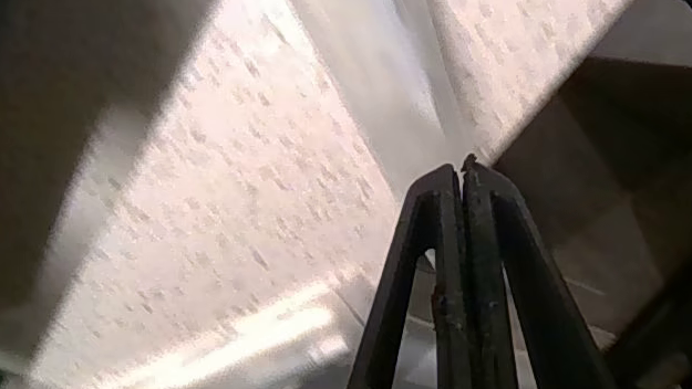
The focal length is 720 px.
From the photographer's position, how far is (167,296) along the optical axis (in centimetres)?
27.6

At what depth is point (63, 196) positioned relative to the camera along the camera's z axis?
0.241 m

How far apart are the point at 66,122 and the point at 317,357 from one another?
12.8 centimetres

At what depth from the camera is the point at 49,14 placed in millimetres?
198

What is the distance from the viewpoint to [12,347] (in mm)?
296

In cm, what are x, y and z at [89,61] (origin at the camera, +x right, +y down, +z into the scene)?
(-7.1, -3.7, 20.8)

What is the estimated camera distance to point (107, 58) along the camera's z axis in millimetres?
207

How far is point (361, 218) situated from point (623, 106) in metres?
1.137

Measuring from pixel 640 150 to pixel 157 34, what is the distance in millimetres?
1159

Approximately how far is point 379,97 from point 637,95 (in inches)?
46.07

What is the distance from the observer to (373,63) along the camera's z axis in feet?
0.641

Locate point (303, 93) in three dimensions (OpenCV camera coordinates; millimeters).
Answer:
(-12, -30, 215)

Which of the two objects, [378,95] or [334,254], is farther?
[334,254]

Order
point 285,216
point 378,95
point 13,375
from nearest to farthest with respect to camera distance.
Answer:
point 378,95
point 285,216
point 13,375

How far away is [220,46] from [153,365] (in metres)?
0.157

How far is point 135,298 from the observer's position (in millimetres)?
276

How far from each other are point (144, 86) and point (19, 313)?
4.84 inches

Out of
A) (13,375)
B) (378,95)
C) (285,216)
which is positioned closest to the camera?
(378,95)

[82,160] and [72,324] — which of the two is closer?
[82,160]

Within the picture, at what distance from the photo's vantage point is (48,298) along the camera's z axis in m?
0.276

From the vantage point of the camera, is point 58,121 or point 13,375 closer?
point 58,121

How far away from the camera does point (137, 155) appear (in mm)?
230

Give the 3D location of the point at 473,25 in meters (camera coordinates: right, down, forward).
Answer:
(0.036, -0.047, 0.200)
